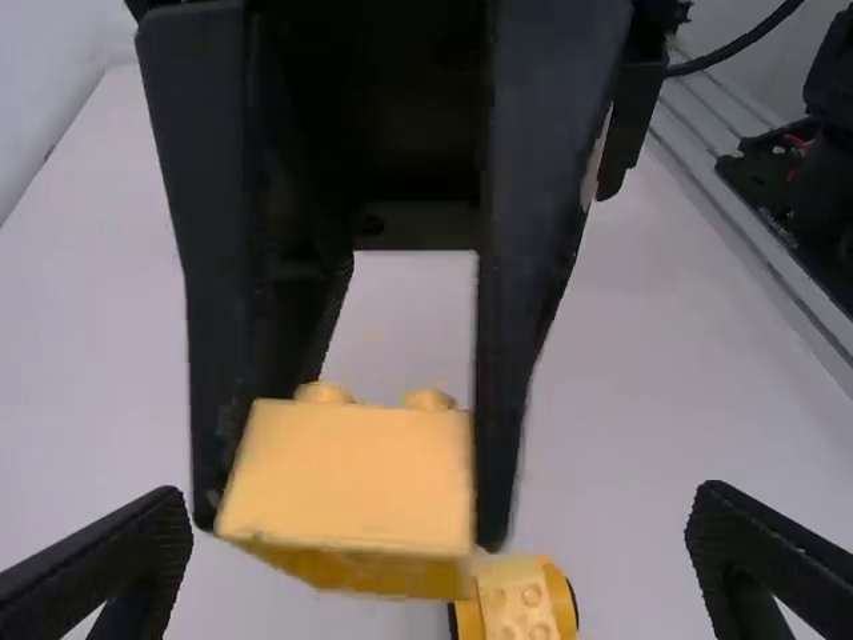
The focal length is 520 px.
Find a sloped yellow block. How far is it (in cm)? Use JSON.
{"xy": [348, 494], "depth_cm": 6.6}
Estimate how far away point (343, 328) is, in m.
0.400
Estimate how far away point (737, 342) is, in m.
0.388
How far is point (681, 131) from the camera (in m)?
0.553
